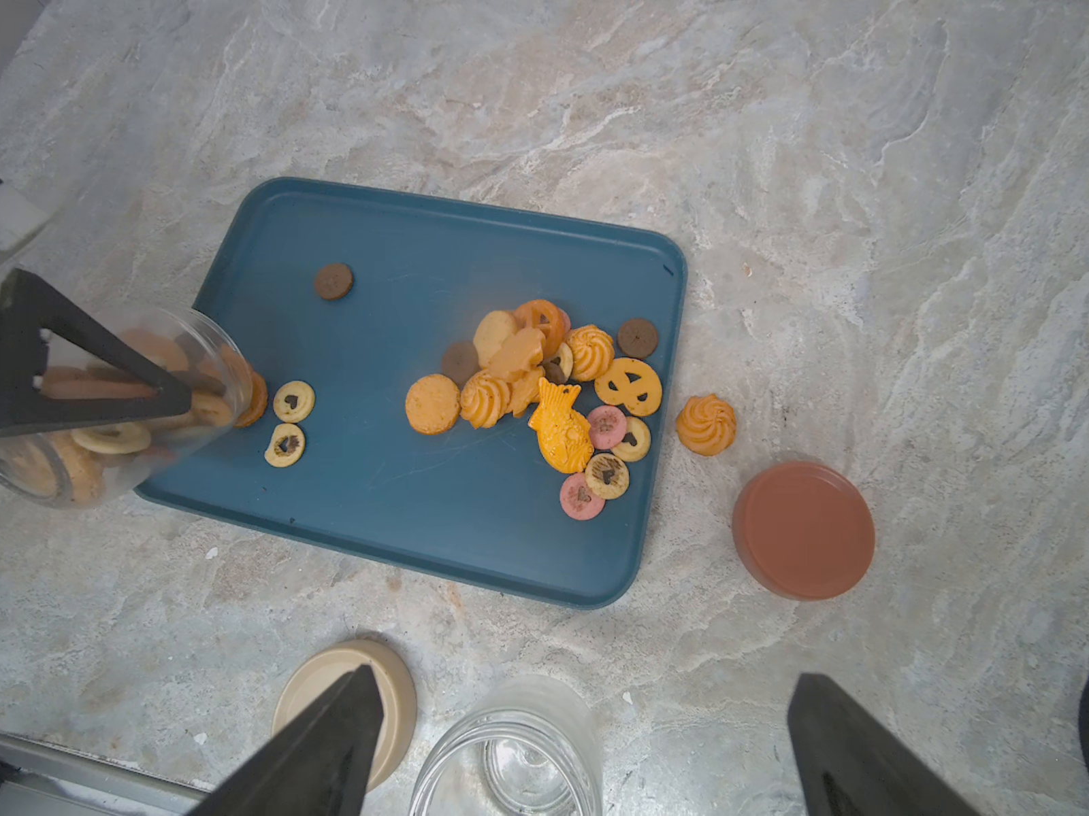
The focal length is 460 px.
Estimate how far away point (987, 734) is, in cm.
27.0
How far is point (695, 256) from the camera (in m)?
0.368
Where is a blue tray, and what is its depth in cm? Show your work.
Position in the image: (446, 505)
Opposite edges: (381, 560), (462, 202)
Size in the image = √((462 - 381)² + (560 - 202)²) = 367 px
Physical size ≈ 27.5 cm
Distance = focal length · physical size / size in the image = 460 · 27.5 / 367 = 34.5 cm
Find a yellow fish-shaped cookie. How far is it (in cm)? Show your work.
Position in the image: (559, 423)
Opposite edges: (535, 431), (586, 418)
Size in the image = √((586 - 535)² + (431 - 418)²) = 53 px
Physical size ≈ 3.5 cm
Distance = focal length · physical size / size in the image = 460 · 3.5 / 53 = 30.4 cm
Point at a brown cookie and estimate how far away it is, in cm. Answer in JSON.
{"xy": [636, 338], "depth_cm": 34.3}
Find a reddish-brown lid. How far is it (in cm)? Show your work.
Position in the image: (804, 528)
Opposite edges: (733, 530), (874, 530)
Size in the image = 874 - 733 = 141 px
Physical size ≈ 8.7 cm
Distance = focal length · physical size / size in the image = 460 · 8.7 / 141 = 28.4 cm
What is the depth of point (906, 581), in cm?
29.5
